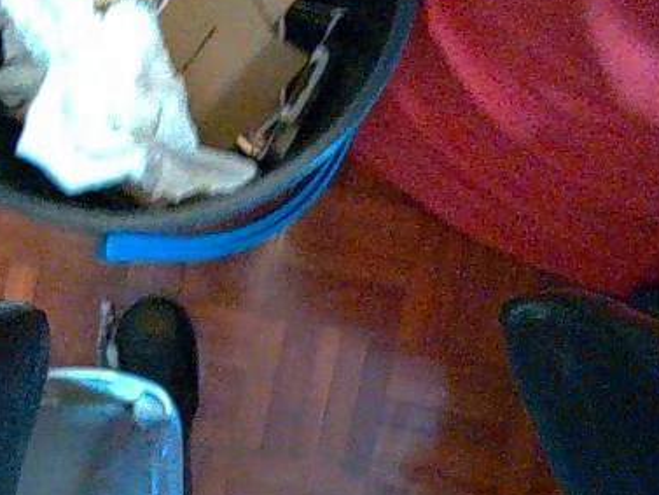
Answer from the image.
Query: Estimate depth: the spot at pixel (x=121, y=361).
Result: 55.8 cm
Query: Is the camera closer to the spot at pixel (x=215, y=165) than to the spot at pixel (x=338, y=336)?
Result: yep
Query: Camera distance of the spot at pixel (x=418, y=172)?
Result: 51.3 cm
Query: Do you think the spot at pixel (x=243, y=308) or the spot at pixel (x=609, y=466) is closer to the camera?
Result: the spot at pixel (x=609, y=466)
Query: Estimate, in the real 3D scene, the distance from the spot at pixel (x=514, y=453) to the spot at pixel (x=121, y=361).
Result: 35.9 cm
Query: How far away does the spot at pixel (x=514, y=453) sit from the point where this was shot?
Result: 64.5 cm
